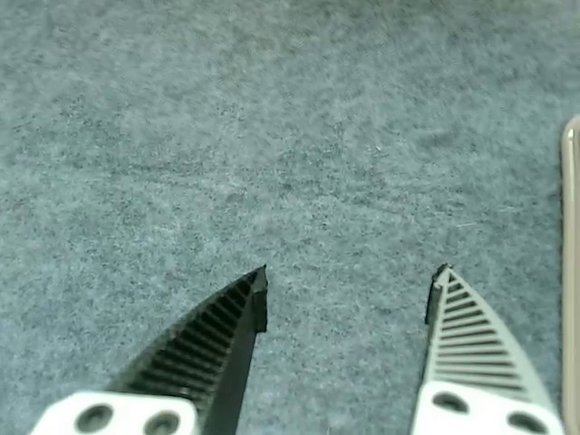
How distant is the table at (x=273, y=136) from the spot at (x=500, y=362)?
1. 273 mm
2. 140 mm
2
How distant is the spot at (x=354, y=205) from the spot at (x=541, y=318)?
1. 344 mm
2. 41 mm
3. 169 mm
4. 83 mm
4
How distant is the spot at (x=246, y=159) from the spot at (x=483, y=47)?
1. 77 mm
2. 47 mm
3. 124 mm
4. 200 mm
3
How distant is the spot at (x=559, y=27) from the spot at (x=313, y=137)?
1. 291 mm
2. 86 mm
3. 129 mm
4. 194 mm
3
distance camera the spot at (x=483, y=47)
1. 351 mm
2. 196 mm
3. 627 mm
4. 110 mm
2
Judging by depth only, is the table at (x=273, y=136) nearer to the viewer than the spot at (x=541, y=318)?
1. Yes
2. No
2
